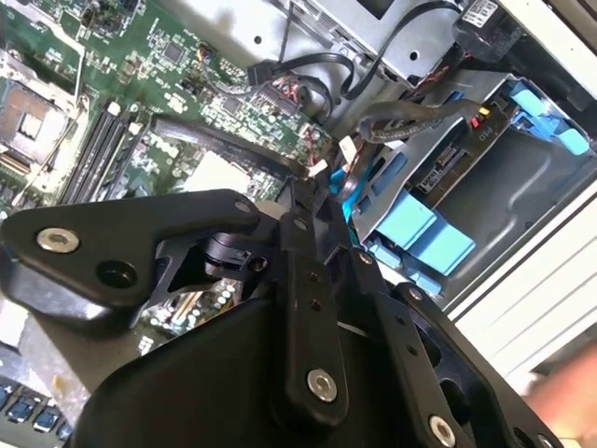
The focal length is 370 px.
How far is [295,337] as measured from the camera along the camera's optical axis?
0.231 ft

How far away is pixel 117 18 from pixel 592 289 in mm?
535

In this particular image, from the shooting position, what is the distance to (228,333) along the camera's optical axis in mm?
73

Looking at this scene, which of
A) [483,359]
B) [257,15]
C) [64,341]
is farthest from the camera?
[257,15]

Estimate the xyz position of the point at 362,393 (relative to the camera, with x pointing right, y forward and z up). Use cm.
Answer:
(1.3, 7.5, -3.5)

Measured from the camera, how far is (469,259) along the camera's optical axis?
229mm

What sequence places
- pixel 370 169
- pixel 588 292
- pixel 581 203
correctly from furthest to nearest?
pixel 588 292, pixel 370 169, pixel 581 203

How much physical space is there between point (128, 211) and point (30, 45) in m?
0.299

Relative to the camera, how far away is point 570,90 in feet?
0.565

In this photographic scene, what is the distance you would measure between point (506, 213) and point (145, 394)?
23.0 cm

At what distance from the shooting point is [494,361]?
45.0cm

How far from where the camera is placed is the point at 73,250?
67 mm

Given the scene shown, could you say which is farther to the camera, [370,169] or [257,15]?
[257,15]

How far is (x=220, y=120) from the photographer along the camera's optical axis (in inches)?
12.26

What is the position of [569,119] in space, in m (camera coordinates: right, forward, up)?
(0.133, 0.179, 0.051)

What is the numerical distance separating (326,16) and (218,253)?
0.185 m

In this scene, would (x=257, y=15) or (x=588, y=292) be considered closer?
(x=257, y=15)

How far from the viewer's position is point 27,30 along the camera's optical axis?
283mm

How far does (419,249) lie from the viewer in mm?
216

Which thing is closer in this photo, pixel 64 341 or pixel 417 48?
pixel 64 341

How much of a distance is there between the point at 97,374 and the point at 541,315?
1.587ft

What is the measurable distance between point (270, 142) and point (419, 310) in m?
0.239

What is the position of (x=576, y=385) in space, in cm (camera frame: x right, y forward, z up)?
(47.4, 62.2, -27.5)
